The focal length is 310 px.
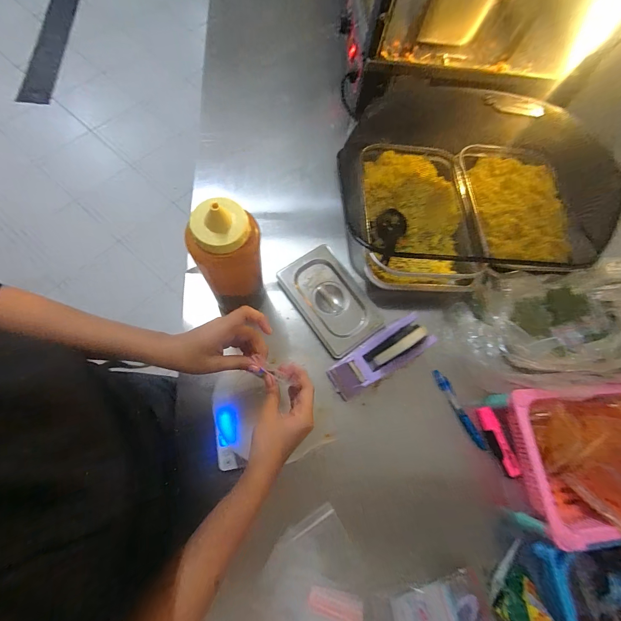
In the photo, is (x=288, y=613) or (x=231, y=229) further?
(x=288, y=613)

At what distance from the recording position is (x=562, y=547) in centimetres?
38.5

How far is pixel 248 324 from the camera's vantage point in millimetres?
344

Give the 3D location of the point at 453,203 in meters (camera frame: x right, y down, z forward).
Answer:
(0.259, -0.194, 0.555)

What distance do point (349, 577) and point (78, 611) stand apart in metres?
0.295

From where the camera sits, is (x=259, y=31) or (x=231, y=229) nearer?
(x=231, y=229)

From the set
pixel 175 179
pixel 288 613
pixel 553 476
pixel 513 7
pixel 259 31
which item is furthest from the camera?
pixel 175 179

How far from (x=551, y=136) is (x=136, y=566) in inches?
34.65

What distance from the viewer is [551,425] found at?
1.489ft

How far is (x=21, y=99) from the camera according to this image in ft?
5.003

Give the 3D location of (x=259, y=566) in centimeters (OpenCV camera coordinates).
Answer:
(-6.4, 31.8, 38.2)

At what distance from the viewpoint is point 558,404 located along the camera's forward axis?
476 mm

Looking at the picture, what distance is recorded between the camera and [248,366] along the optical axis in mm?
352

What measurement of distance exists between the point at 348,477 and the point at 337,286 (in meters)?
0.295

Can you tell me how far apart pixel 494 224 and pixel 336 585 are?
0.604 metres

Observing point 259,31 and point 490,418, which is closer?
point 490,418

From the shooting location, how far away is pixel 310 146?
2.525 feet

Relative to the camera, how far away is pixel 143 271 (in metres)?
1.539

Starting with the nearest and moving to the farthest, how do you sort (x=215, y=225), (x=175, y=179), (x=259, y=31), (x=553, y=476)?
(x=215, y=225), (x=553, y=476), (x=259, y=31), (x=175, y=179)

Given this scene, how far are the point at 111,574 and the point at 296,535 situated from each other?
0.210 m

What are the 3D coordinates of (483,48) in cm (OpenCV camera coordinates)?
(32.2, -48.7, 57.2)

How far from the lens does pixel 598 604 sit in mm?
419

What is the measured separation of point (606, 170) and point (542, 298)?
0.254 meters
